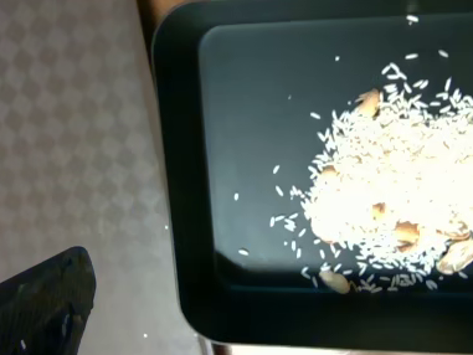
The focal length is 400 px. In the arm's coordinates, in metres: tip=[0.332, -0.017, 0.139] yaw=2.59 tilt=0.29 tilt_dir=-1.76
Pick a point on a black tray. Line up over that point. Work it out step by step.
Black tray: pixel (236, 63)
Going straight down, the gripper lands at: (313, 157)
Error right in the picture ≈ -0.045 m
Error up in the picture ≈ 0.054 m
Picture right, in the arm's axes = (cos(yaw), sin(yaw)) = (cos(2.59), sin(2.59)) = (-0.852, 0.524)
Picture up, in the arm's axes = (-sin(yaw), cos(yaw)) = (-0.524, -0.852)
Move = error right × picture right + error up × picture up = -0.045 × (-0.852, 0.524) + 0.054 × (-0.524, -0.852) = (0.010, -0.070) m
Goal = tip + move = (0.332, -0.017) + (0.010, -0.070) = (0.342, -0.087) m
Distance to move = √(0.010² + (-0.070)²) = 0.071 m
Lined up to begin with (within 0.02 m)? 0.071 ≥ 0.02, so no
